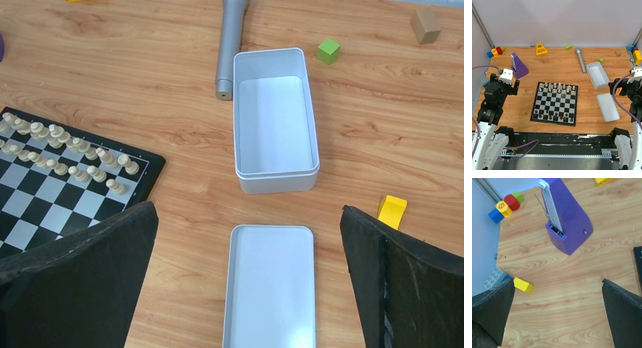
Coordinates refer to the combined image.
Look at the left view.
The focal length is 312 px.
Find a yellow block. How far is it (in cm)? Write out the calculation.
Location: (392, 211)
Opposite edges: (378, 206), (402, 215)
Span in the image = √((402 - 378)² + (215 - 206)²) = 26 px
Real span ≈ 2.9 cm
Depth = focal length × real span / span in the image = 312 × 2.9 / 26 = 34.8 cm
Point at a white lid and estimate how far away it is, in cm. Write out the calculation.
Location: (271, 286)
Opposite edges: (226, 286), (314, 286)
Span in the image = 314 - 226 = 88 px
Real span ≈ 10.3 cm
Depth = focal length × real span / span in the image = 312 × 10.3 / 88 = 36.5 cm
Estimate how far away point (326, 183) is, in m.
0.412
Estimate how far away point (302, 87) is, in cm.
47.3
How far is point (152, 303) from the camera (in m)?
0.366
